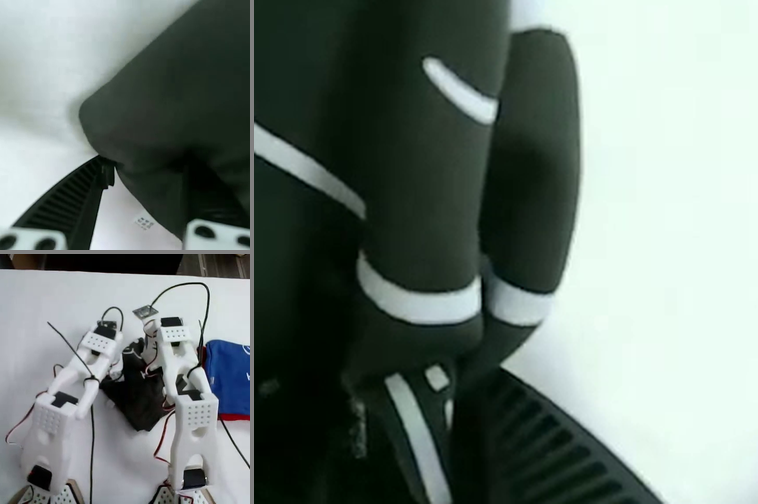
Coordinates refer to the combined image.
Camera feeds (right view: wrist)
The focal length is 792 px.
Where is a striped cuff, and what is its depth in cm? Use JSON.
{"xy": [411, 296], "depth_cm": 10.7}
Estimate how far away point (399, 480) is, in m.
0.118
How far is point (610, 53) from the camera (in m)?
0.103
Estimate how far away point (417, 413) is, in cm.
11.3
